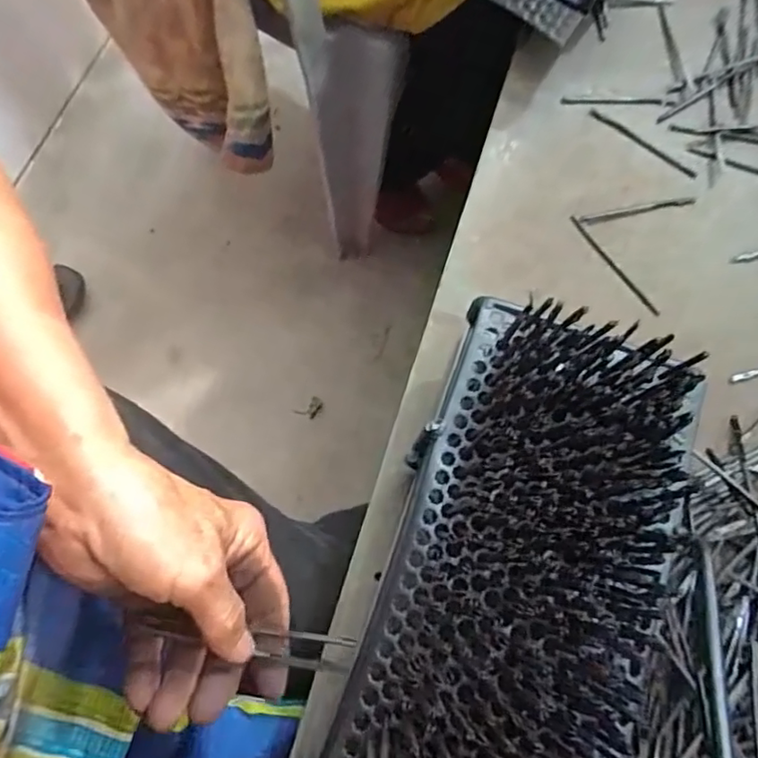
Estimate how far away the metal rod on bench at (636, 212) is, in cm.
48.8
